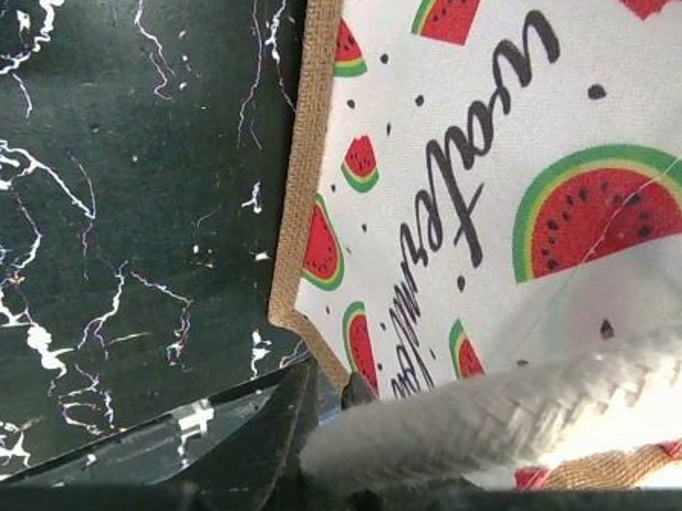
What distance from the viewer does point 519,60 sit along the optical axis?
14.9cm

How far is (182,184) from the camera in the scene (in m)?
0.22

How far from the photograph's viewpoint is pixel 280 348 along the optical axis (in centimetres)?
32.7

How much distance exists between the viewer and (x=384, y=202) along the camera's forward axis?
0.21 meters

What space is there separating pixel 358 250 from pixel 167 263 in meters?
0.08

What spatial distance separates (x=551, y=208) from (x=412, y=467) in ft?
0.32

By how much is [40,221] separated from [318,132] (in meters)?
0.10

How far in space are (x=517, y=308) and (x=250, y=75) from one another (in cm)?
11.6

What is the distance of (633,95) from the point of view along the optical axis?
0.412 ft

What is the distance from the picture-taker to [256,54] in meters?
0.20

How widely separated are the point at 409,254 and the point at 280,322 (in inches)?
4.55

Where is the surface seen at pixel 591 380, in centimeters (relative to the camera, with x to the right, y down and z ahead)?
(2.7, 1.4, 6.4)

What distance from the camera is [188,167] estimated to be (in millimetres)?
216

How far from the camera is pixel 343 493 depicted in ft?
0.25

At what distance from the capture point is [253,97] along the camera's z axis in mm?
211

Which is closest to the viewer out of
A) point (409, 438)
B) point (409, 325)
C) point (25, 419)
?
point (409, 438)

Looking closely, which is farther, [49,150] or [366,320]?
[366,320]

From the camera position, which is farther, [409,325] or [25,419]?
[25,419]

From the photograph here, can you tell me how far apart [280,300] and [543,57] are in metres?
0.18

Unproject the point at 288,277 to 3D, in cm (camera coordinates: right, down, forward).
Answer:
(-2.4, 1.0, 27.8)

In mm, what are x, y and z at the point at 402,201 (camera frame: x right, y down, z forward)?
(20, -18, 199)

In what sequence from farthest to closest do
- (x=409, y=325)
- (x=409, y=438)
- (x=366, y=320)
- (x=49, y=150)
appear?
1. (x=366, y=320)
2. (x=409, y=325)
3. (x=49, y=150)
4. (x=409, y=438)

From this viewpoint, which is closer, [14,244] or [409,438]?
[409,438]
